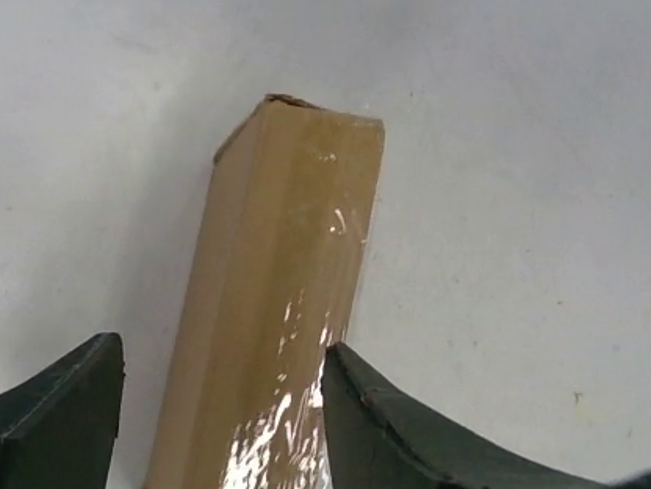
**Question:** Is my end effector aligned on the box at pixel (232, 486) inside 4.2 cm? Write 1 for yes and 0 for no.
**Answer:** 0

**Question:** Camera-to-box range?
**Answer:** Roughly 23.4 cm from the viewpoint.

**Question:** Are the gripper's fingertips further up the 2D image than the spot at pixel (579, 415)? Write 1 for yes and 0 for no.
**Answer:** 1.

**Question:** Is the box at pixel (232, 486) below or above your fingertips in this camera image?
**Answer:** The box at pixel (232, 486) appears below the fingertips in the camera image.

